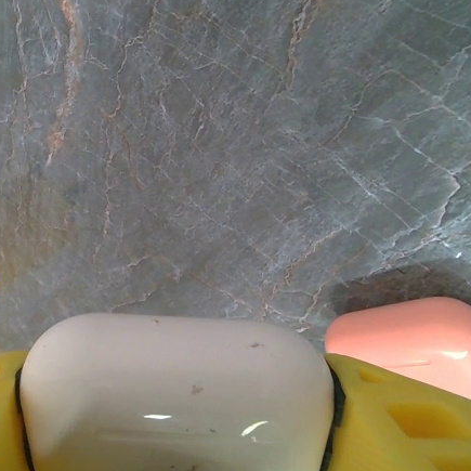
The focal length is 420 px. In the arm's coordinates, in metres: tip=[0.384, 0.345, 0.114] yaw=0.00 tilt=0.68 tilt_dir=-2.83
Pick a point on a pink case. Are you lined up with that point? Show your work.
Pink case: pixel (428, 344)
Going straight down, the gripper lands at: (341, 192)
Error right in the image ≈ 0.044 m
Error up in the image ≈ -0.033 m
Image right, in the arm's axes = (cos(yaw), sin(yaw)) = (cos(0.00), sin(0.00)) = (1.000, 0.000)
Image up, in the arm's axes = (-sin(yaw), cos(yaw)) = (0.000, 1.000)
Move = error right × image right + error up × image up = 0.044 × (1.000, 0.000) + (-0.033) × (0.000, 1.000) = (0.044, -0.033) m
Target = tip + move = (0.384, 0.345) + (0.044, -0.033) = (0.428, 0.312) m
Distance to move = √(0.044² + (-0.033)²) = 0.055 m
Lined up (within 0.02 m)? 0.055 ≥ 0.02, so no
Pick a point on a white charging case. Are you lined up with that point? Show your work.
White charging case: pixel (173, 395)
Going straight down, the gripper lands at: (341, 192)
Error right in the image ≈ 0.008 m (measured in the arm's xy plane; from this camera angle, the point appears left of the landing spot)
Error up in the image ≈ 0.021 m (measured in the arm's xy plane; from this camera angle, the point appears below the landing spot)
Image right, in the arm's axes = (cos(yaw), sin(yaw)) = (cos(0.00), sin(0.00)) = (1.000, 0.000)
Image up, in the arm's axes = (-sin(yaw), cos(yaw)) = (0.000, 1.000)
Move = error right × image right + error up × image up = 0.008 × (1.000, 0.000) + 0.021 × (0.000, 1.000) = (0.008, 0.021) m
Target = tip + move = (0.384, 0.345) + (0.008, 0.021) = (0.392, 0.366) m
Distance to move = √(0.008² + 0.021²) = 0.022 m
Lined up (within 0.02 m)? 0.022 ≥ 0.02, so no
